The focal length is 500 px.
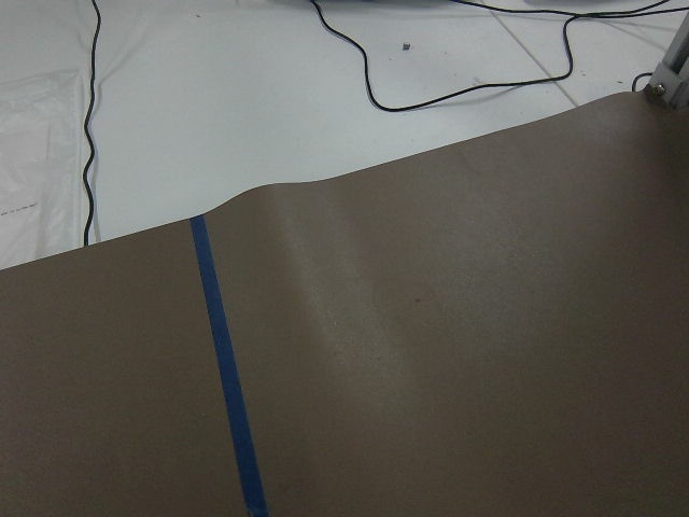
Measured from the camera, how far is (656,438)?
25.6 cm

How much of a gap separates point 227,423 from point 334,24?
564mm

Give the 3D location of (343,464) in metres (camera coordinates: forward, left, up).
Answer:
(0.258, 0.001, -0.105)

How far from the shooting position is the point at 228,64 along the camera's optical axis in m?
0.627

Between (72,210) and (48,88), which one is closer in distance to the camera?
(72,210)

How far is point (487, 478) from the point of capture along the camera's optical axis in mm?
251

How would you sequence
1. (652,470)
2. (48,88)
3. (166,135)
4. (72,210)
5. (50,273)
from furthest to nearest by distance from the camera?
(48,88)
(166,135)
(72,210)
(50,273)
(652,470)

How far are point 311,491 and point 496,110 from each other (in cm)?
45.7

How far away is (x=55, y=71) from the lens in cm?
63.5

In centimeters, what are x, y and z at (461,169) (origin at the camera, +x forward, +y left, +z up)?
(36.6, -8.5, 6.7)

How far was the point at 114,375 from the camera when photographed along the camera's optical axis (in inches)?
11.50

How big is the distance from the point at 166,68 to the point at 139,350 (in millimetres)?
453

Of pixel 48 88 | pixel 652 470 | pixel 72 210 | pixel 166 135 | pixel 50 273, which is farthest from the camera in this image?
pixel 48 88

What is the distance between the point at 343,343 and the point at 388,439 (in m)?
0.060

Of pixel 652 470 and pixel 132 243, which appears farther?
pixel 132 243

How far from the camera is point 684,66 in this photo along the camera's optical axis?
0.360 m

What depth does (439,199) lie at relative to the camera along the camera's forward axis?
0.351m

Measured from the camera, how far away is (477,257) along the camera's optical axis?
1.061 feet

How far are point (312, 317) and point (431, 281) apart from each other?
3.05 inches

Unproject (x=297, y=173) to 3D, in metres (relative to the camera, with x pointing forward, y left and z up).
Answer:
(0.520, 0.049, 0.091)

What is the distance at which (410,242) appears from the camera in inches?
13.10

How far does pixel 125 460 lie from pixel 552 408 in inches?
9.02

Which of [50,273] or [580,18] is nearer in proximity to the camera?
[50,273]
